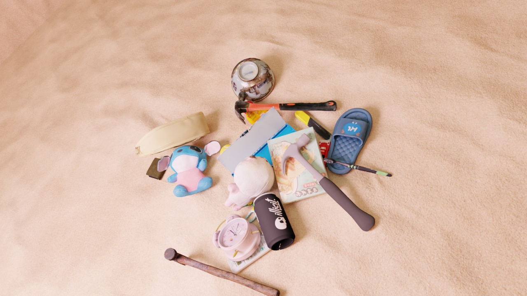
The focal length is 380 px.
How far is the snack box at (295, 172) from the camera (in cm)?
109.1
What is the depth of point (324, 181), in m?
1.004
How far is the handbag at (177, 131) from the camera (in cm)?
129.2
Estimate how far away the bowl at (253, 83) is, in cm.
131.2
